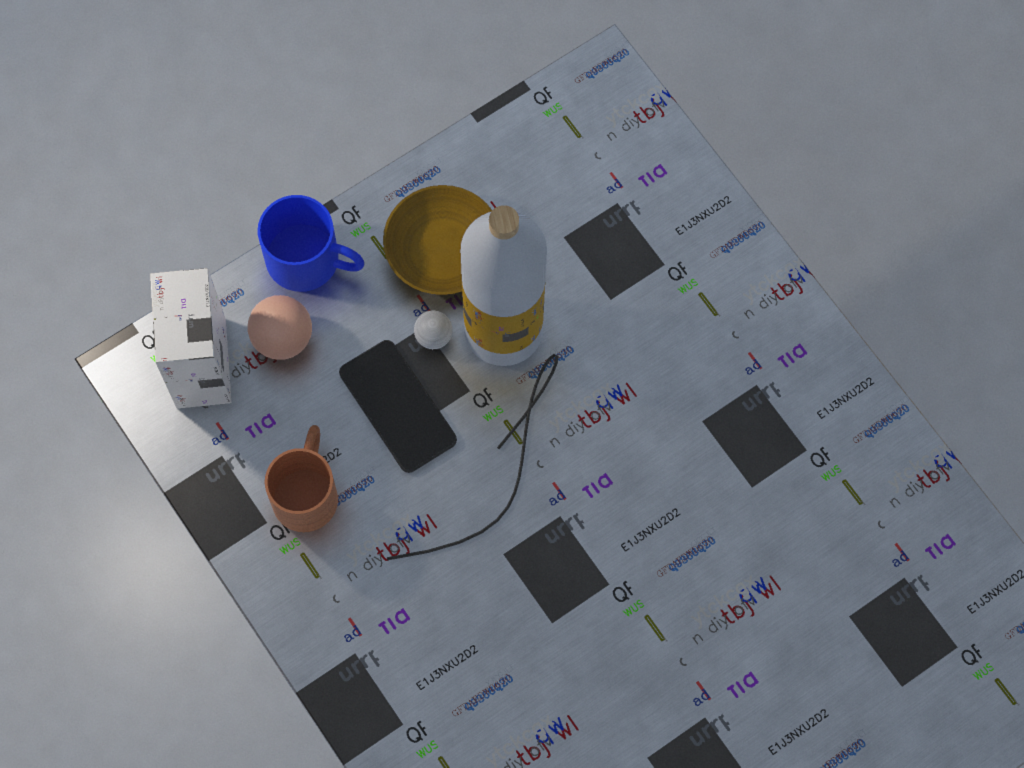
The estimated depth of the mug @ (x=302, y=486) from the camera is 2.34 metres.
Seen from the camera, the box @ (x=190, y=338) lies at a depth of 2.23 metres.
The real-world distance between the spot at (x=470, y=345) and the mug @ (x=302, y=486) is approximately 0.24 metres.
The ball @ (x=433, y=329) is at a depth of 2.36 metres.
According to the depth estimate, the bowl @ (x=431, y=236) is 2.43 metres from the camera.
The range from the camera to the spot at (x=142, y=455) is 2.35 metres.
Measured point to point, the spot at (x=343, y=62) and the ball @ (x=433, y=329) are 0.94 metres apart.
